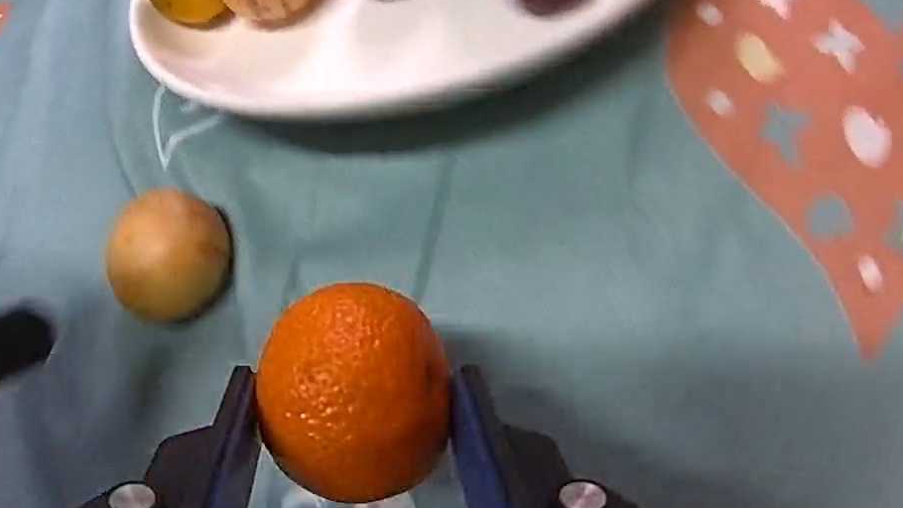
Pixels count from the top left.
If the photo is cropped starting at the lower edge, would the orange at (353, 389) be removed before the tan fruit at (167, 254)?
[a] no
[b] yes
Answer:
[b] yes
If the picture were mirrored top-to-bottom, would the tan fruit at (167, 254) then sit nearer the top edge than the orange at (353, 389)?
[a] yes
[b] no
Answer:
[b] no
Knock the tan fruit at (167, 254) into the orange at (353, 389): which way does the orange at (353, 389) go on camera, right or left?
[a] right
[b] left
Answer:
[a] right
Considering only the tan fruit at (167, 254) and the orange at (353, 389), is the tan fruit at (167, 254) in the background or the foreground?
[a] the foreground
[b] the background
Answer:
[b] the background
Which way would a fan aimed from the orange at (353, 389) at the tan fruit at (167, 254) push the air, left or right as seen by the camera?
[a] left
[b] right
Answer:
[a] left
